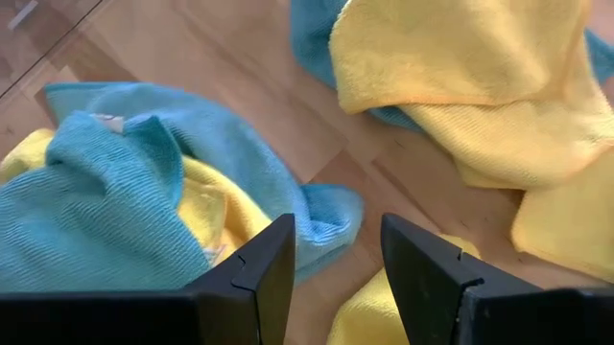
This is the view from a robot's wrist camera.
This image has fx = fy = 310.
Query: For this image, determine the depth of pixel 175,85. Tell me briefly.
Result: Somewhere near 10.5 inches.
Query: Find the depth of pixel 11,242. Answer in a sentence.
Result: Pixel 11,242 sits about 6.3 inches away.
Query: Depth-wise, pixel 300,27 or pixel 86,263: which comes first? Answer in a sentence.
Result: Pixel 86,263 is closest.
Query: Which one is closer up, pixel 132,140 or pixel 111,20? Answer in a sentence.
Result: The nearer one is pixel 132,140.
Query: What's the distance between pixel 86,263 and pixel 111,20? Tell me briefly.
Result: approx 9.9 inches
